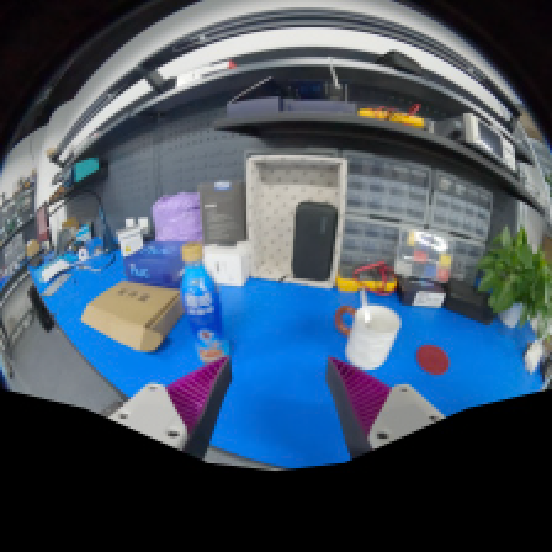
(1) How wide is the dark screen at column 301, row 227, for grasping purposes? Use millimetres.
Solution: Approx. 104 mm
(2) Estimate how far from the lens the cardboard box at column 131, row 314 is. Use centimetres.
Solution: Approx. 36.9 cm
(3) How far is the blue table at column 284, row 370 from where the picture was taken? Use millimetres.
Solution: Approx. 351 mm
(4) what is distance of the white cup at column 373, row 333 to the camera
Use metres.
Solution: Approx. 0.300 m
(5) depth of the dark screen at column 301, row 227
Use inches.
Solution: Approx. 21.4 in
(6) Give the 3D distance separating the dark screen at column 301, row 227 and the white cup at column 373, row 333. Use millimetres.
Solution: Approx. 334 mm
